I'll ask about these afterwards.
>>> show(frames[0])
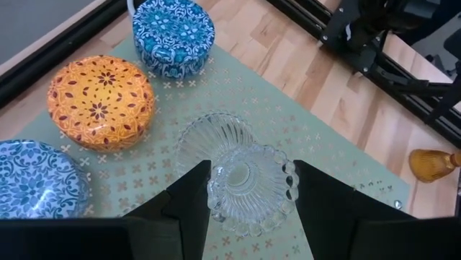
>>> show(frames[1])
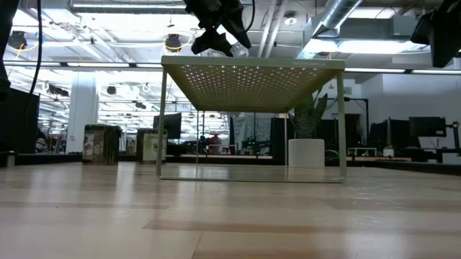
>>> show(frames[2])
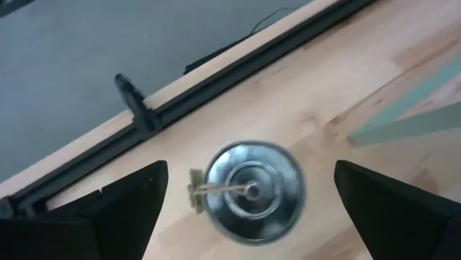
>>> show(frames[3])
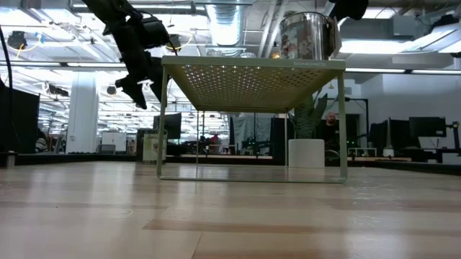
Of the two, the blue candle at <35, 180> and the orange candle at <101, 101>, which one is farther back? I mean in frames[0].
the orange candle
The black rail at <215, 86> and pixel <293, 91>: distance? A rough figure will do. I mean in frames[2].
94mm
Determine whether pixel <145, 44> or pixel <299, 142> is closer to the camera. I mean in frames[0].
pixel <145, 44>
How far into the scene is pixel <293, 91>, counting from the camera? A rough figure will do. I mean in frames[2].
280mm
